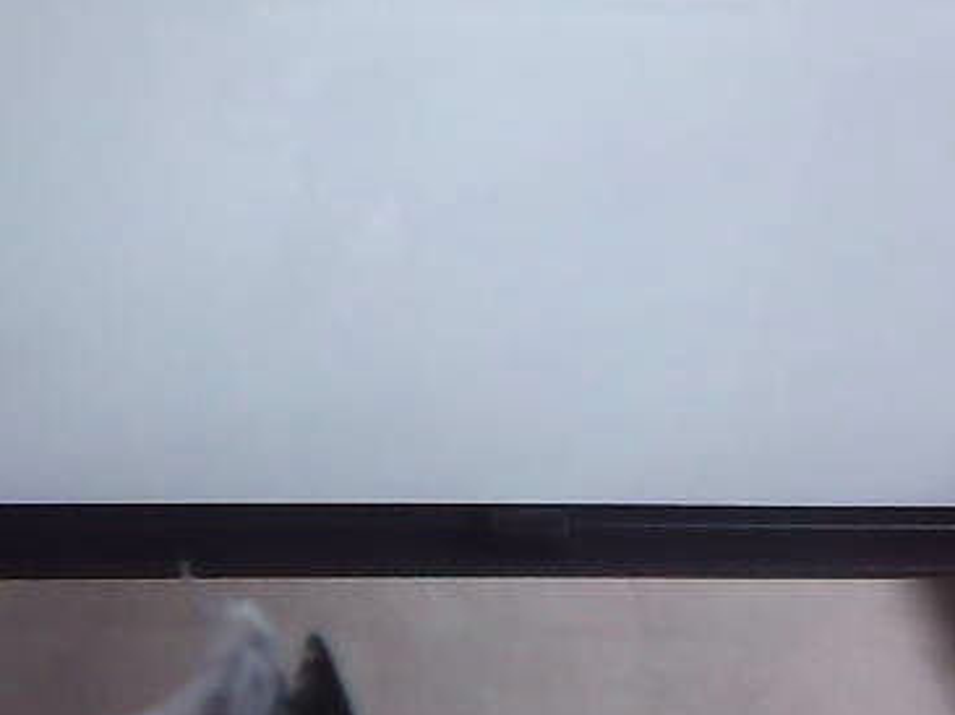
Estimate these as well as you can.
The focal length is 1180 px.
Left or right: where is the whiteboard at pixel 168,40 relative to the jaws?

left

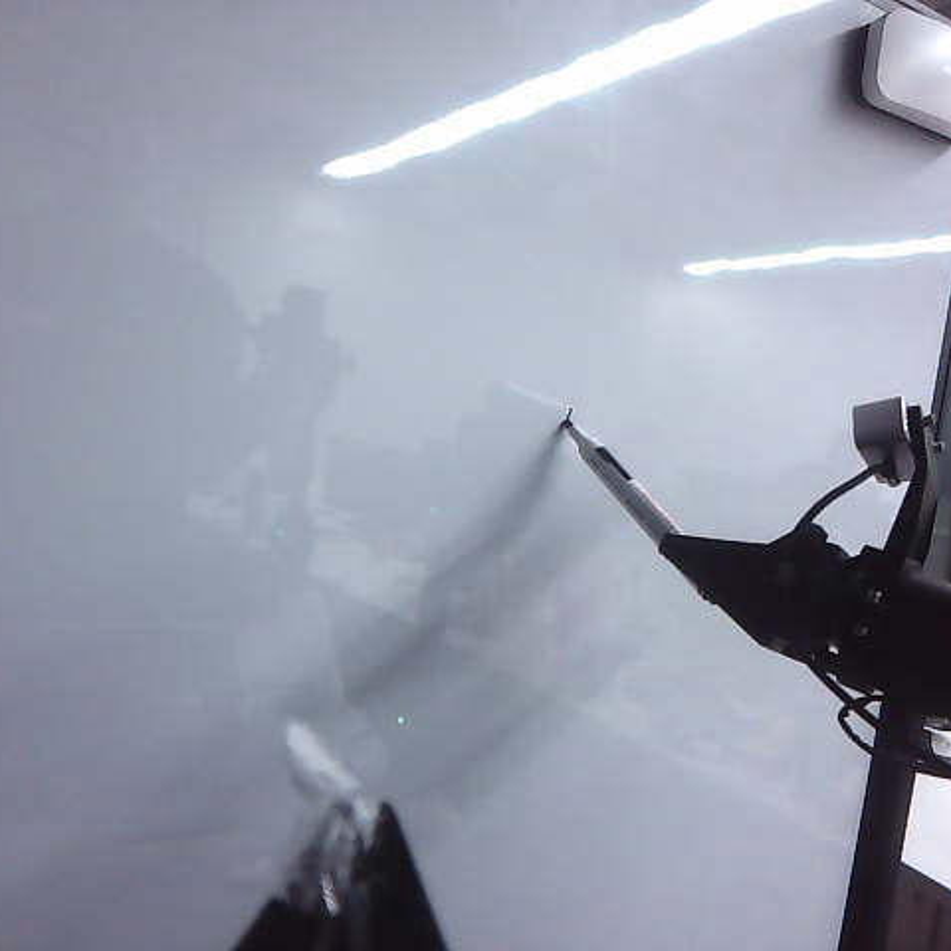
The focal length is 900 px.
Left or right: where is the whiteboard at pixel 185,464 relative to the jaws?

left

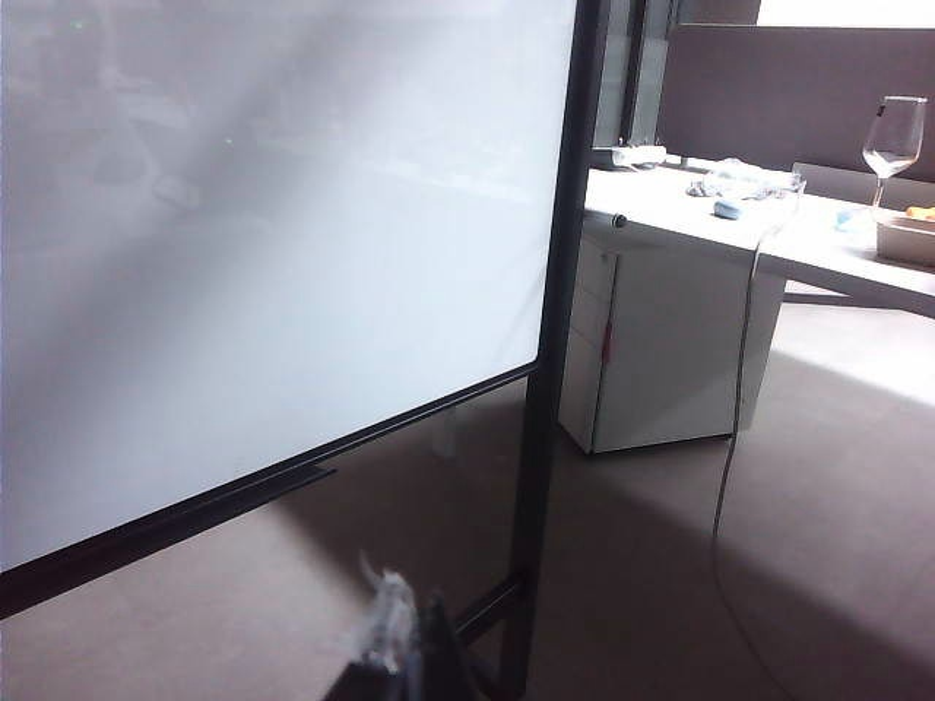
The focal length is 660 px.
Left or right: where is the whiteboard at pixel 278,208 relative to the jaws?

left

